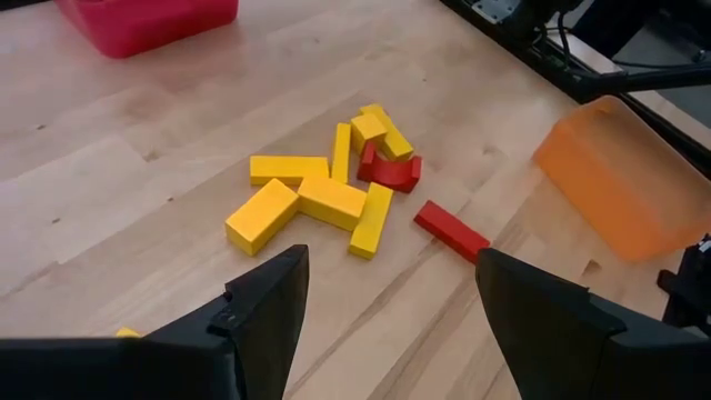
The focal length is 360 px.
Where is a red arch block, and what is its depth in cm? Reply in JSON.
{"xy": [393, 173], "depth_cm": 38.0}
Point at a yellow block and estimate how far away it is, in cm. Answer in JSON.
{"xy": [262, 216], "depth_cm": 30.2}
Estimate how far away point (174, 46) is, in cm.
41.3
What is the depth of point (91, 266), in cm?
27.7
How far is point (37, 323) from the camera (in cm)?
25.0
